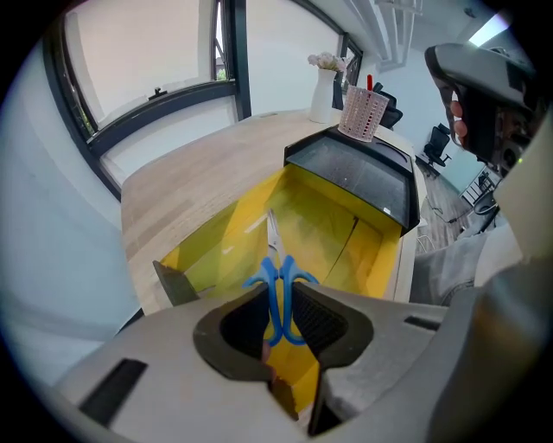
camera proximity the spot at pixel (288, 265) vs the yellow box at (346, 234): the spot at pixel (288, 265)
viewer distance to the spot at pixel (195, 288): 14 centimeters
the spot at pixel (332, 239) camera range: 18 centimeters
